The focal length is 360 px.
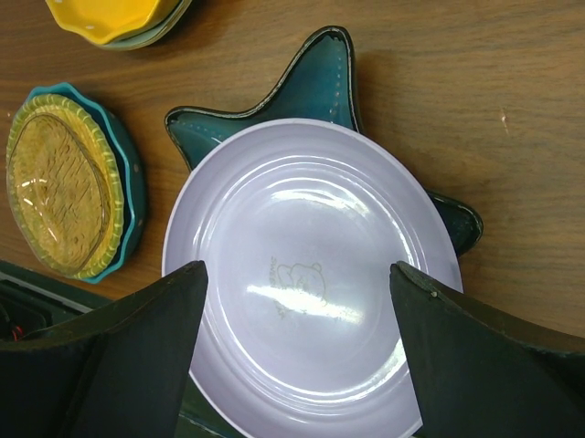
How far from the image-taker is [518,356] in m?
0.06

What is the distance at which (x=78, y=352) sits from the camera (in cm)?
6.4

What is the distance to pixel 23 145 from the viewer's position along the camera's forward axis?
353 mm

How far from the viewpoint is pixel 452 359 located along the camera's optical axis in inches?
3.50

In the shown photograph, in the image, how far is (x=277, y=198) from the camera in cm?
23.2

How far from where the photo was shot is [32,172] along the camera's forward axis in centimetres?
37.0

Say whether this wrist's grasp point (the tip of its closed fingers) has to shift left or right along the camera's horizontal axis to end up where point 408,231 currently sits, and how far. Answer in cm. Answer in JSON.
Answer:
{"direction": "right", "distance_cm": 5.8}

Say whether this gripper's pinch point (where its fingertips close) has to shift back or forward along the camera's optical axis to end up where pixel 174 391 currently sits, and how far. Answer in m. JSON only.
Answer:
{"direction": "back", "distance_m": 0.039}

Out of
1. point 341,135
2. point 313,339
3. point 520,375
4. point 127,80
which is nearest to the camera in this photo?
point 520,375

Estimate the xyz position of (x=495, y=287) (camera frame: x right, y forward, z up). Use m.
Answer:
(0.119, 0.218, -0.039)

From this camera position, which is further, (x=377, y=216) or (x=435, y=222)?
(x=377, y=216)

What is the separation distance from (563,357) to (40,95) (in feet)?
1.37

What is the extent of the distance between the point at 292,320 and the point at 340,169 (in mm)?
102

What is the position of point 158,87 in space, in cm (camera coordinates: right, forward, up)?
(-12.1, 30.6, 11.8)

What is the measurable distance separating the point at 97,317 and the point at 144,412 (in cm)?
2.8

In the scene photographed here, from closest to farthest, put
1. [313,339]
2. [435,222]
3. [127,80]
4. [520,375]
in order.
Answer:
[520,375] < [435,222] < [313,339] < [127,80]

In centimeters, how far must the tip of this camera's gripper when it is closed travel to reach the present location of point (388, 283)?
7.4

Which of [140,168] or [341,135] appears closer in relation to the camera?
[341,135]

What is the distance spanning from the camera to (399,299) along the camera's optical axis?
13.5 centimetres

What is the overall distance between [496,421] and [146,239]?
1.108ft

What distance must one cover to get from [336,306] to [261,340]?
0.207 feet

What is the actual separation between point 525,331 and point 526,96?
0.17 m

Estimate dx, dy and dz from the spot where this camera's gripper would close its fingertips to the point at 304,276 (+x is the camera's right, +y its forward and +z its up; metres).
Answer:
(0.005, 0.079, -0.015)

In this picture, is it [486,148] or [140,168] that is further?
[140,168]

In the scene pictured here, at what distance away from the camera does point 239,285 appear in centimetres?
25.2

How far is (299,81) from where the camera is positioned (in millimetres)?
212

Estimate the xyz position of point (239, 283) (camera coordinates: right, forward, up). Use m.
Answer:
(-0.042, 0.252, -0.041)
